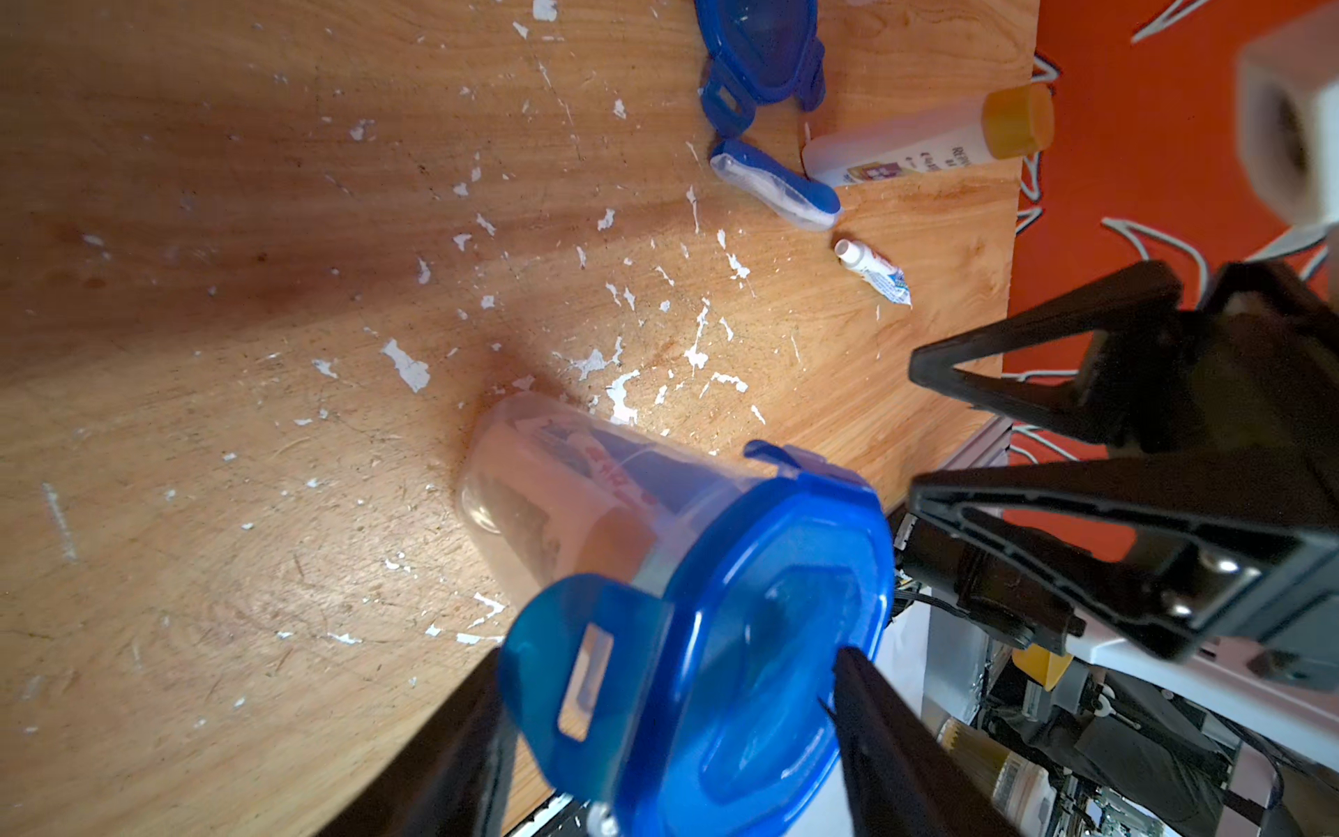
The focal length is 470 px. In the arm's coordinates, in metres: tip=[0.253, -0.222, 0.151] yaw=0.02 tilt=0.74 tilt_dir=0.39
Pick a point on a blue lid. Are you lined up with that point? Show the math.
Blue lid: pixel (760, 36)
Spot straight below the gripper: (677, 670)
Gap right in the picture ≈ 0.158 m
Gap up in the picture ≈ 0.190 m
Picture right, in the arm's axes = (cos(yaw), sin(yaw)) = (cos(0.02), sin(0.02)) = (1.000, 0.020)
Picture up, in the arm's axes = (-sin(yaw), cos(yaw)) = (-0.020, 1.000)
Move = gap right × picture right + gap up × picture up = 0.158 × (1.000, 0.020) + 0.190 × (-0.020, 1.000) = (0.154, 0.193) m
New position = tip + move = (0.253, -0.222) + (0.154, 0.193) = (0.407, -0.029) m
Length of the move = √(0.154² + 0.193²) = 0.247 m
Lined up (within 0.02 m)? 0.247 ≥ 0.02, so no
